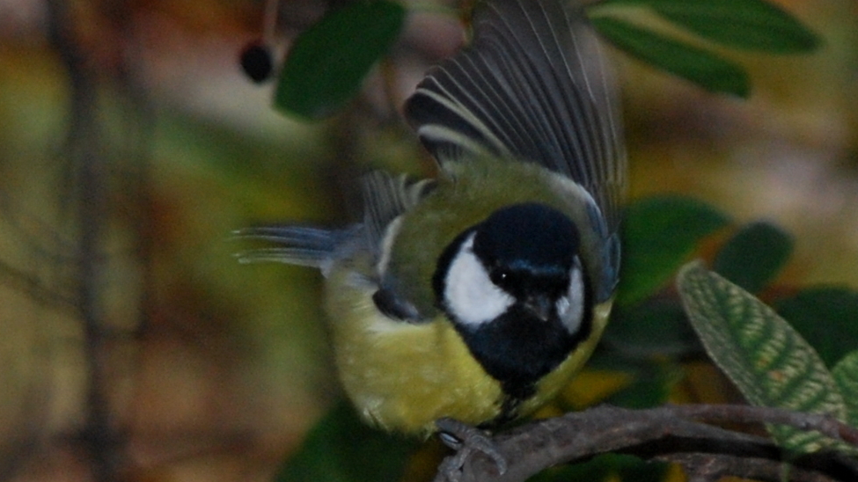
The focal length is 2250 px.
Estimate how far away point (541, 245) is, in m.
0.513
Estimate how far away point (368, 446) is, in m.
0.582
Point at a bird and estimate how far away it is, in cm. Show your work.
Position in the image: (481, 228)
Opposite edges: (399, 429), (573, 6)
Size in pixels = sqrt((573 - 399)**2 + (429 - 6)**2) = 457 px
True size ~ 11.0 cm
Distance from the camera = focal length * true size / size in pixels = 2250 * 11.0 / 457 = 54.2 cm
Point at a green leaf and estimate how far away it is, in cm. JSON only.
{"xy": [714, 11], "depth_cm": 55.2}
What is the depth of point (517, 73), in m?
0.541
